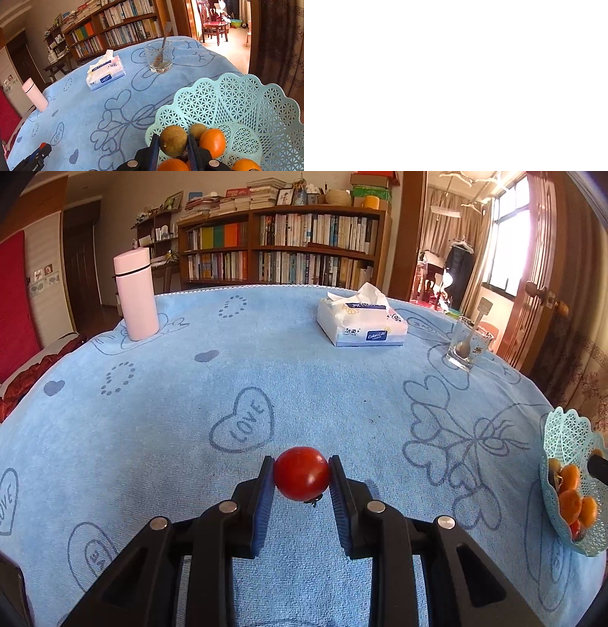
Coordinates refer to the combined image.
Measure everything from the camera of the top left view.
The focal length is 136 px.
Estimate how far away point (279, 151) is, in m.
0.127
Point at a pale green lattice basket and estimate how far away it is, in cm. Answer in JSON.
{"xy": [257, 114], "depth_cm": 17.6}
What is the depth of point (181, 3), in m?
1.025
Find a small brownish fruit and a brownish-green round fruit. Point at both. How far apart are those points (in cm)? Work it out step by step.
Small brownish fruit: pixel (198, 129), depth ≈ 19.0 cm
Brownish-green round fruit: pixel (173, 140), depth ≈ 10.8 cm
Gap in the image plane ≈ 3.7 cm
Depth gap = 19.0 - 10.8 = 8.2 cm
Distance = √(gap in the image plane² + depth gap²) = √(3.7² + 8.2²) = 9.0 cm
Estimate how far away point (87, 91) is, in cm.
38.6
